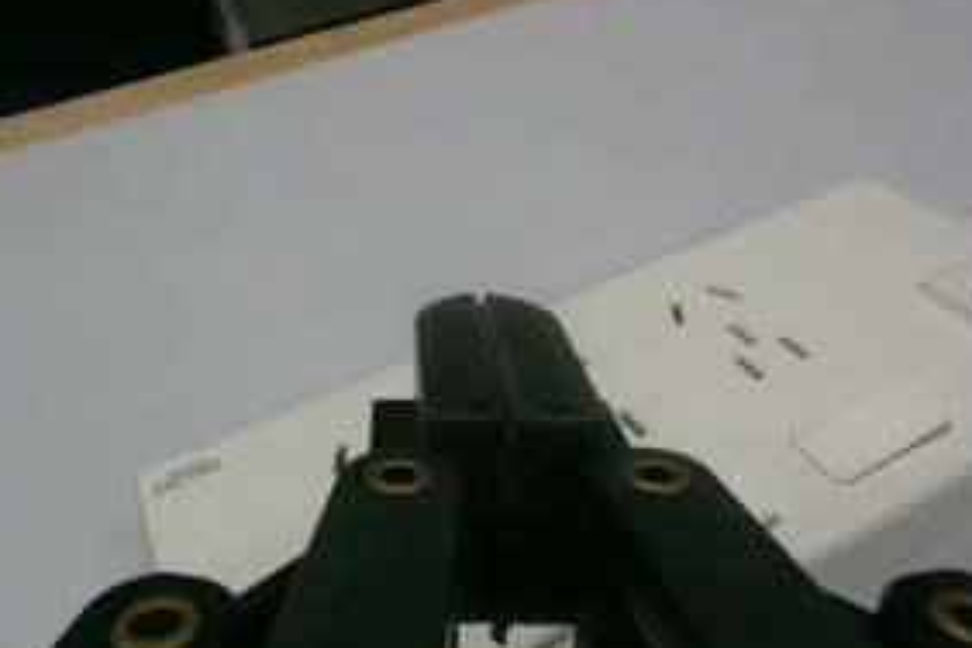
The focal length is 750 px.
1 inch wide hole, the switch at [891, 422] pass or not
Yes.
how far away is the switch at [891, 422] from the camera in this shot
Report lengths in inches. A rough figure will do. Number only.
6
